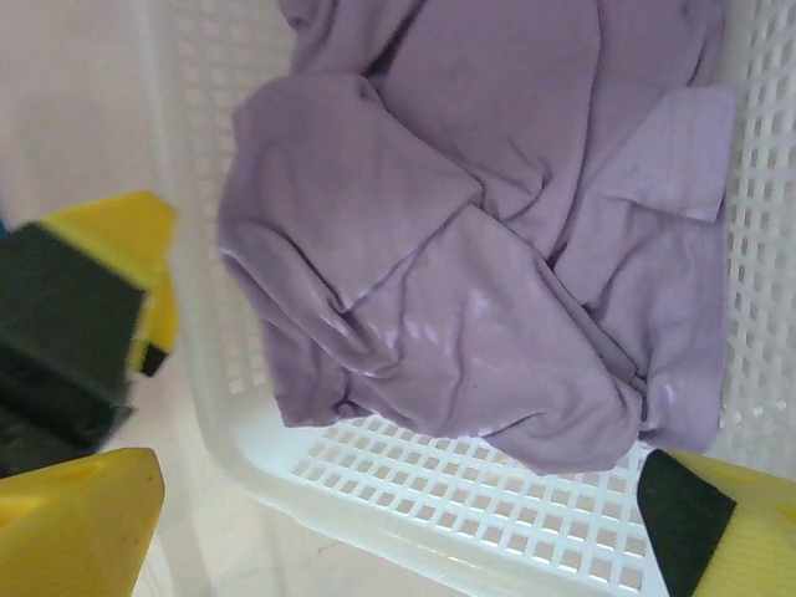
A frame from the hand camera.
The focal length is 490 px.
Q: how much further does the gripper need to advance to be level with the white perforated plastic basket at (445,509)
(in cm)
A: The white perforated plastic basket at (445,509) is 8.5 cm ahead.
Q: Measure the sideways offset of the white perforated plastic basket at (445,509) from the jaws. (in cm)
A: Maybe 2.0 cm to the right.
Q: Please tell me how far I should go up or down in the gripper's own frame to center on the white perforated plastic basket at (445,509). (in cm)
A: The up/down offset of the white perforated plastic basket at (445,509) from the tool axis, in the gripper frame, is 11.1 cm down.
